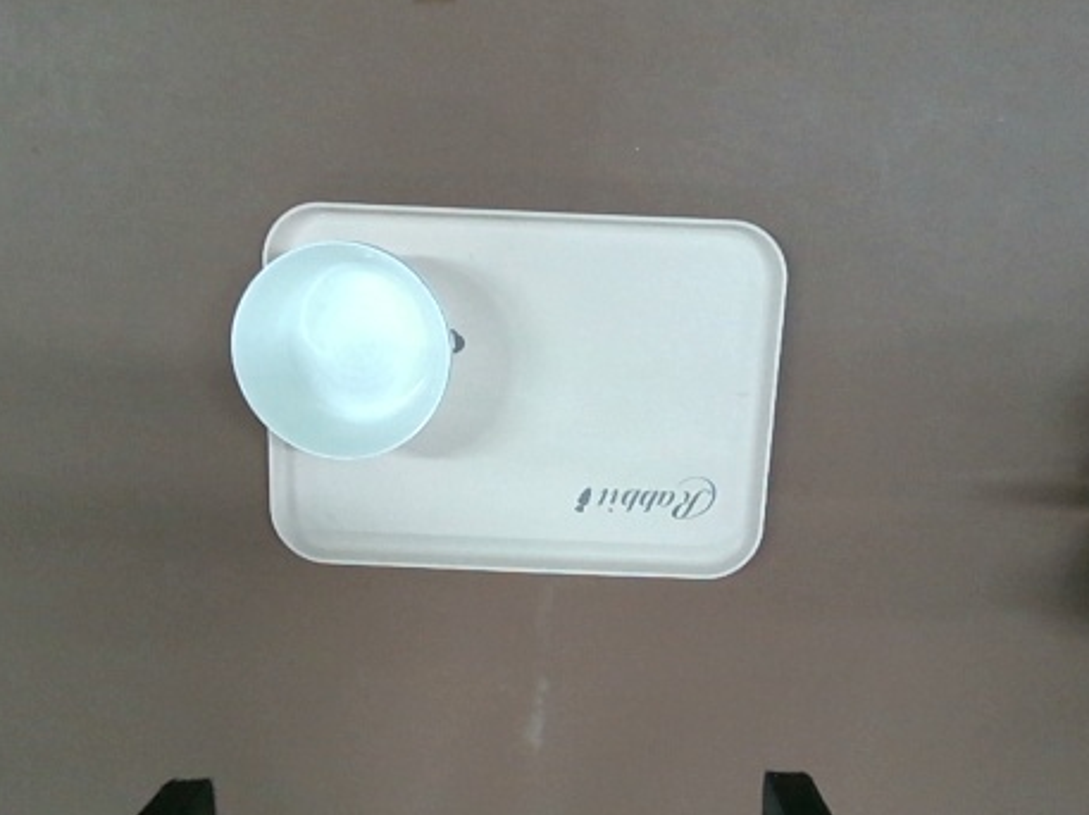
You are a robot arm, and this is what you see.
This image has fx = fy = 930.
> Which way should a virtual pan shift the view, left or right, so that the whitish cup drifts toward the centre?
Left
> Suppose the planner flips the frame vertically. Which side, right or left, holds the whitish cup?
Left
